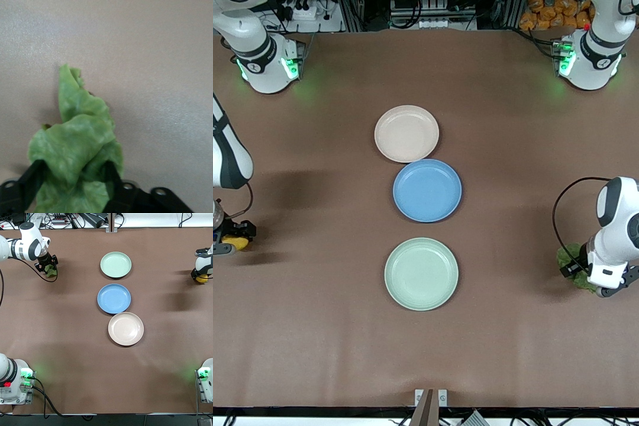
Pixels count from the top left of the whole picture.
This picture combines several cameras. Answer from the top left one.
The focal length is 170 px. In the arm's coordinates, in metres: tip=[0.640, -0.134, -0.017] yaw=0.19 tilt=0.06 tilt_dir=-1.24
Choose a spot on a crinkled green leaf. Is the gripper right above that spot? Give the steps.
Crinkled green leaf: pixel (77, 146)
Spot straight below the gripper: (74, 173)
Offset right in the image ≈ 0.006 m
Offset up in the image ≈ 0.041 m
Image right, in the arm's axes = (cos(yaw), sin(yaw)) = (cos(0.19), sin(0.19)) = (0.982, 0.189)
Image up, in the arm's axes = (-sin(yaw), cos(yaw)) = (-0.189, 0.982)
Move = offset right × image right + offset up × image up = 0.006 × (0.982, 0.189) + 0.041 × (-0.189, 0.982) = (-0.002, 0.041) m
Goal = tip + move = (0.640, -0.134) + (-0.002, 0.041) = (0.638, -0.093) m
Distance to move = √((-0.002)² + 0.041²) = 0.041 m
Lined up (within 0.02 m)? 0.041 ≥ 0.02, so no
